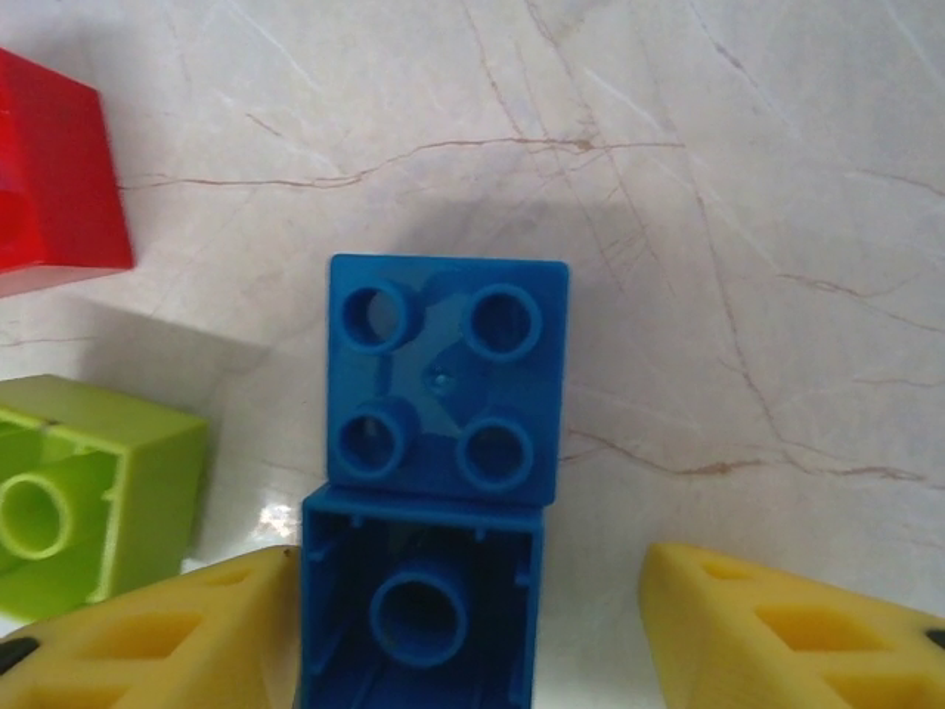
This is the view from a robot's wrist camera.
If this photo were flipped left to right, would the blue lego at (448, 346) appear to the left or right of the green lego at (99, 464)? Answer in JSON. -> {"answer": "left"}
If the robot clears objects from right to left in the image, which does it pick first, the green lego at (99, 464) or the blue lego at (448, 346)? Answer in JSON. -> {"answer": "the blue lego"}
